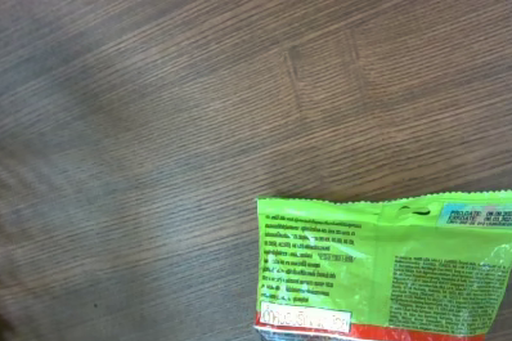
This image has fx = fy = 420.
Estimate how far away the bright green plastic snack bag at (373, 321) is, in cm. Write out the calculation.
Real size: about 12.3 cm
Endpoints: (256, 315), (488, 328)
Size in the image = sqrt((488 - 256)^2 + (328 - 315)^2) = 232 px
Depth = focal length * real size / size in the image = 420 * 12.3 / 232 = 22.3 cm
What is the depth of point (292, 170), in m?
0.25
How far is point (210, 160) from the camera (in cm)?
25.5
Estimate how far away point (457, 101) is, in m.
0.23
